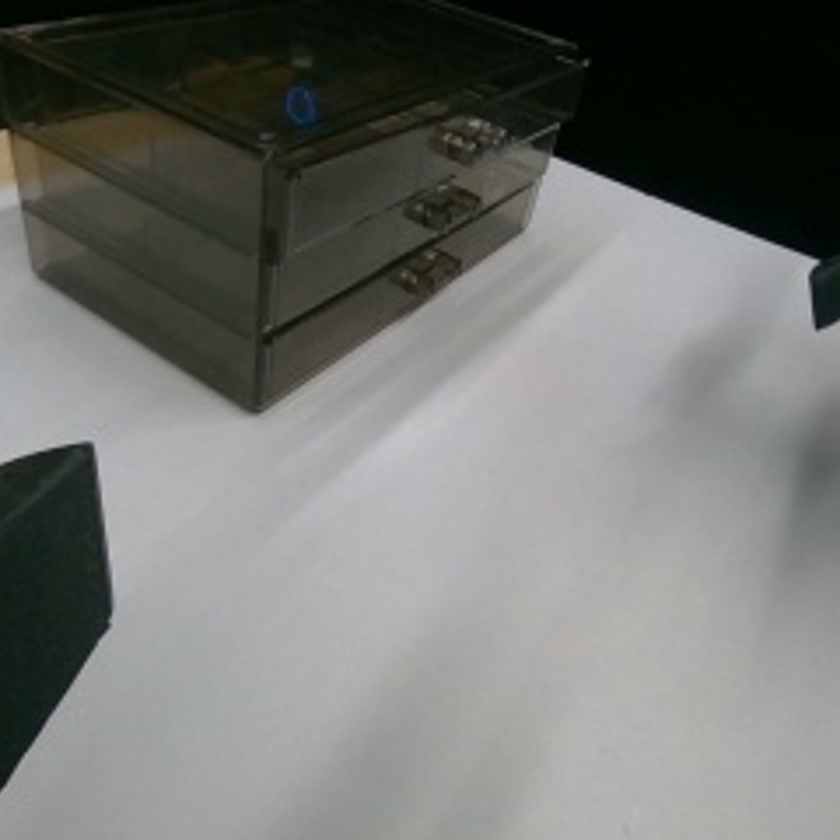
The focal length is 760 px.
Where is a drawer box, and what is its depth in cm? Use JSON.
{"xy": [281, 194], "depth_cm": 23.9}
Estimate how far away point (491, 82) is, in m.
0.319
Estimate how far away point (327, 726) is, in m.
0.211
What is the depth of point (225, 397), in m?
0.300
